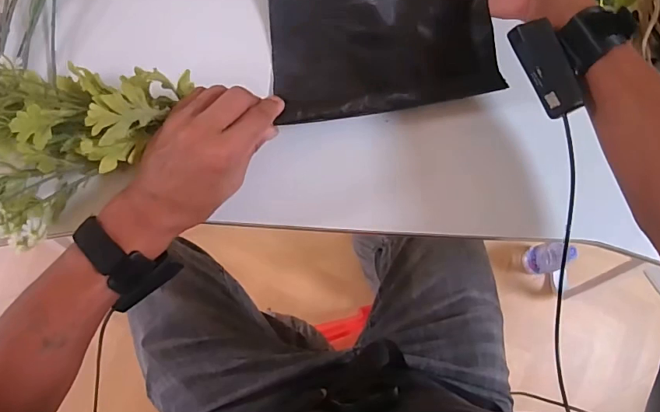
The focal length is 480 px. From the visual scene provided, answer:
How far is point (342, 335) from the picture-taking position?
3.018 feet

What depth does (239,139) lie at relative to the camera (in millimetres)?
330

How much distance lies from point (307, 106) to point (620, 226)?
0.318 meters

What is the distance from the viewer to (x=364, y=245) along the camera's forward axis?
42.63 inches

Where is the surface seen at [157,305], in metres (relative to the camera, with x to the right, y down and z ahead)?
(-0.209, 0.123, 0.549)

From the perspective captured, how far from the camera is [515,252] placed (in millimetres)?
1100

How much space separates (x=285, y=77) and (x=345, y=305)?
2.529 ft

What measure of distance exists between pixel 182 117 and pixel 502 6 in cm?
27.0

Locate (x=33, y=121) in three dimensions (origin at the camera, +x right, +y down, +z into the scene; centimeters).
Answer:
(-22.2, -6.3, 30.7)

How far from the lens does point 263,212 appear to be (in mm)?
367

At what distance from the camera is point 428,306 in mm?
547

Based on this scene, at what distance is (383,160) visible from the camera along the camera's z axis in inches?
15.69

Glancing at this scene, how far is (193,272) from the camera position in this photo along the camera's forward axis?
58.9cm

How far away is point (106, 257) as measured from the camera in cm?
31.2

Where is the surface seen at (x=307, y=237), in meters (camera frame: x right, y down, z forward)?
(-0.053, 0.074, 1.125)
